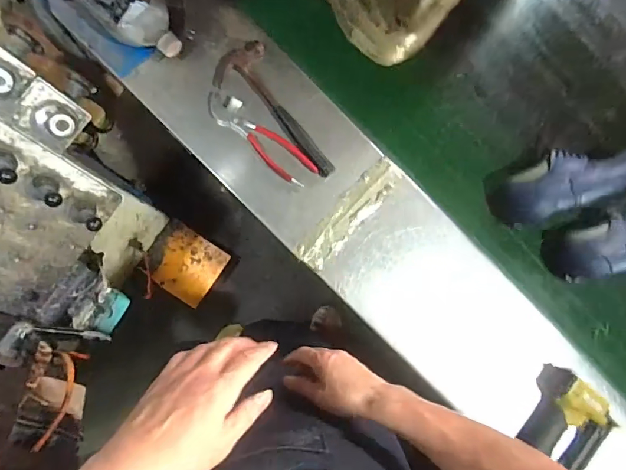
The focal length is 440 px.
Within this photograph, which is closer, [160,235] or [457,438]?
[457,438]

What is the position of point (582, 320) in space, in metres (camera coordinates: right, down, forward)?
(0.511, 0.163, 0.806)

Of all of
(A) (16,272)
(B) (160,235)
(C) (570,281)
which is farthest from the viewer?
(B) (160,235)

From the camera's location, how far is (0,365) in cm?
51.2

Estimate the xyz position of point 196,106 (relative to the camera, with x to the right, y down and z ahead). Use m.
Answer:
(-0.186, -0.207, 0.710)

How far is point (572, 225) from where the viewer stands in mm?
783

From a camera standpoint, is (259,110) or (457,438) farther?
(259,110)

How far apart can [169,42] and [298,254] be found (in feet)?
1.21

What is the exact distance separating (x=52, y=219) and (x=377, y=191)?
505 mm

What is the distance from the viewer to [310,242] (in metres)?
0.70

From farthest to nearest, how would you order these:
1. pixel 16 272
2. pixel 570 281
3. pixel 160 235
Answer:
pixel 160 235
pixel 570 281
pixel 16 272

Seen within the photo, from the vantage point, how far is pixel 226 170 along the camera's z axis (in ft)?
2.38

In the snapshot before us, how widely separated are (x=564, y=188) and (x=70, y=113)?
778 mm

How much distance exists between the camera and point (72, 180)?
2.198 feet

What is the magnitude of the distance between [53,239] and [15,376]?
0.794 ft

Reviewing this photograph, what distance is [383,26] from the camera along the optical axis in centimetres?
30.8

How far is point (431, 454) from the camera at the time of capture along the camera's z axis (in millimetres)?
454

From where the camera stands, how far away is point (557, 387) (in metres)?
0.70

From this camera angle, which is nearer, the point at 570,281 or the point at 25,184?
the point at 25,184

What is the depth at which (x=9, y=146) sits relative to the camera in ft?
2.01

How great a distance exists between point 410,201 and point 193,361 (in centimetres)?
45.9

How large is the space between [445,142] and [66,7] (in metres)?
0.65

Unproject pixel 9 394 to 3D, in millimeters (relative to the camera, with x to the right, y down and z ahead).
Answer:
(-318, 168, 472)
